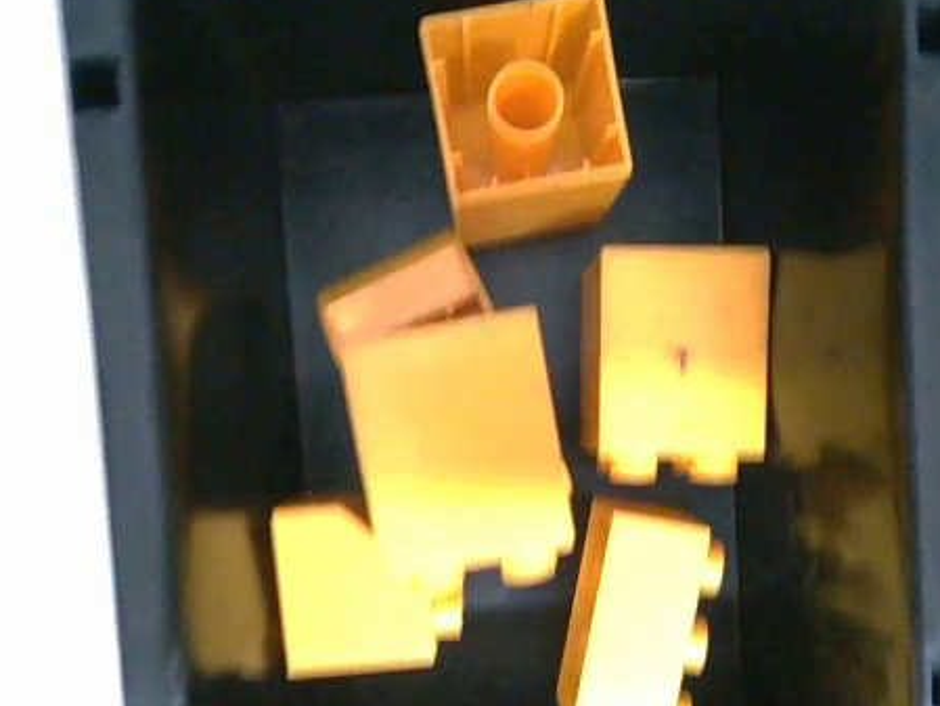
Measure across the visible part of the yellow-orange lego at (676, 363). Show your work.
Actual span ≈ 4.2 cm
Opposite edges: (676, 248), (676, 466)
Span in the image = 466 − 248 = 218 px
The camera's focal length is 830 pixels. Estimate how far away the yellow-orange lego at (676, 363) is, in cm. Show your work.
Depth = focal length × actual span / span in the image = 830 × 4.2 / 218 = 16.0 cm
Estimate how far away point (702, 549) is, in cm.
15.8
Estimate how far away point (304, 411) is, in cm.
18.7
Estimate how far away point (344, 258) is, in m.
0.184
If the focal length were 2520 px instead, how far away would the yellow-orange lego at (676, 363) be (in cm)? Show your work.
Depth = focal length × actual span / span in the image = 2520 × 4.2 / 218 = 48.6 cm
